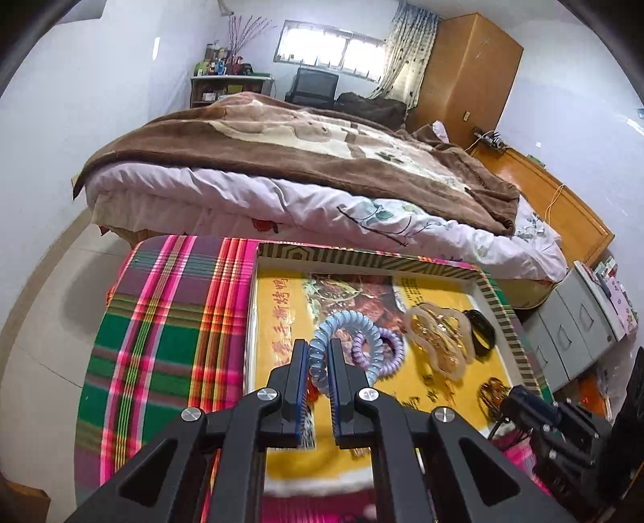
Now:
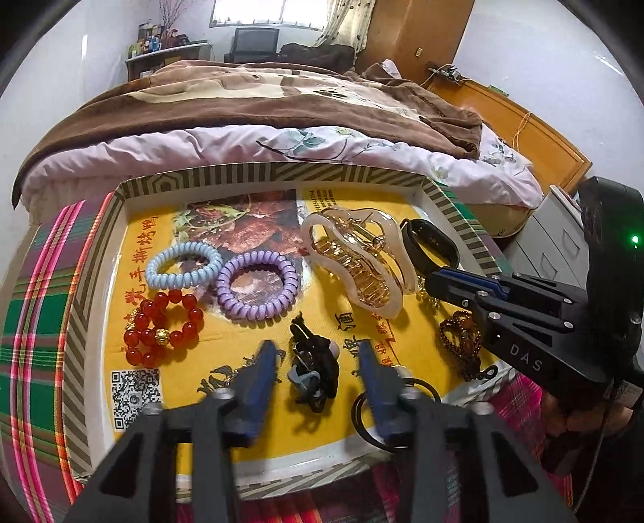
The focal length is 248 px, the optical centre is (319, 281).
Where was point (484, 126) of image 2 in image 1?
[521, 198]
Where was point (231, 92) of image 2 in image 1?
[303, 143]
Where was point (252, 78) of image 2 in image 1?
[321, 131]
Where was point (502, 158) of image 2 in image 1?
[535, 233]
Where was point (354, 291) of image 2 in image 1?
[436, 361]
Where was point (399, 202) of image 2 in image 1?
[458, 291]
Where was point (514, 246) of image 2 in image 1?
[536, 316]
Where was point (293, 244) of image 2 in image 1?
[396, 323]
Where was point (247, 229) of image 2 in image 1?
[364, 307]
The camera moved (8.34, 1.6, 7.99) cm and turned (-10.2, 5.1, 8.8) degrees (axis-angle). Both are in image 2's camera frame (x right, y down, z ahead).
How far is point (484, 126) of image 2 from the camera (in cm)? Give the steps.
Match in image 1: (521, 198)
Lens distortion: too large to triangulate
Depth by eye ≈ 89.3 cm
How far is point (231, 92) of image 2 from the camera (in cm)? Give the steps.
Match in image 1: (303, 143)
Lens distortion: too large to triangulate
Depth by eye ≈ 59.5 cm
